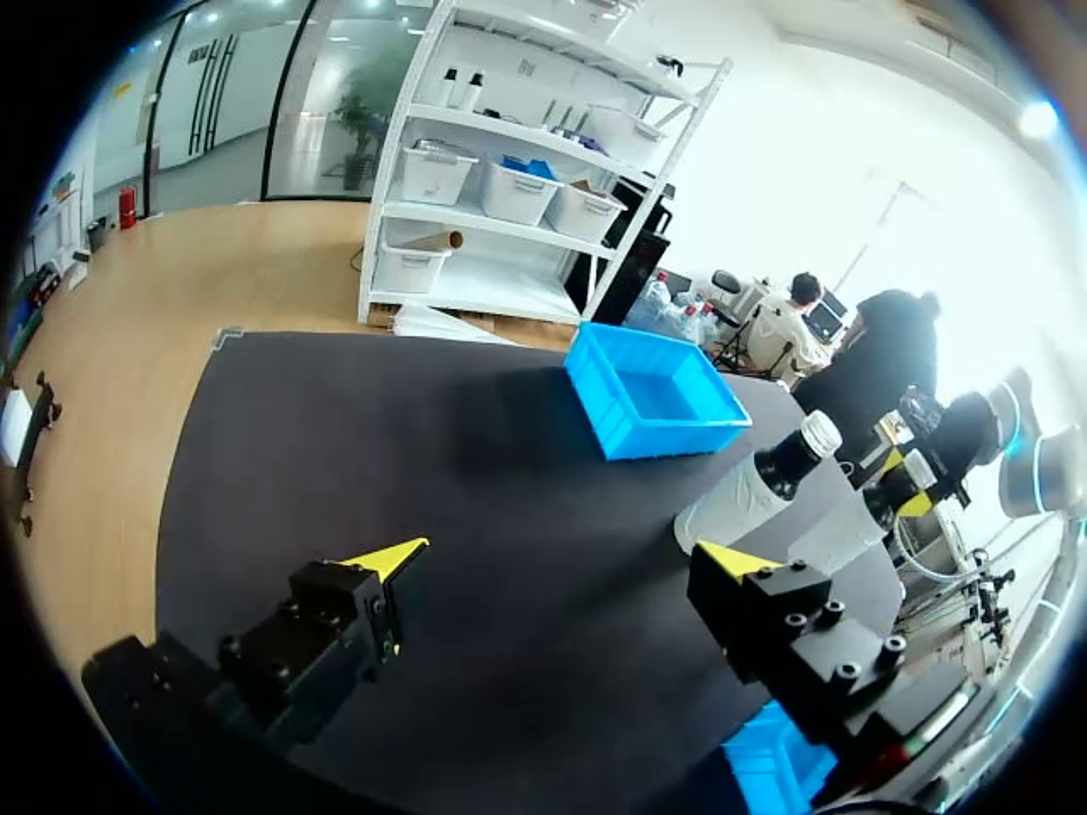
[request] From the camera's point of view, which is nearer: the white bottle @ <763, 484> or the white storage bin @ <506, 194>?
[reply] The white bottle
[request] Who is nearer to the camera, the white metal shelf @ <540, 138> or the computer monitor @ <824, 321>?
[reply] The white metal shelf
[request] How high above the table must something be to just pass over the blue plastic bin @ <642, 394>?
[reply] 71 mm
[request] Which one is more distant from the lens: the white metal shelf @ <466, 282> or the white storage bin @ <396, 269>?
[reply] The white metal shelf
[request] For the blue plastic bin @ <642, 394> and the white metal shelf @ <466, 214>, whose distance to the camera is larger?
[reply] The white metal shelf
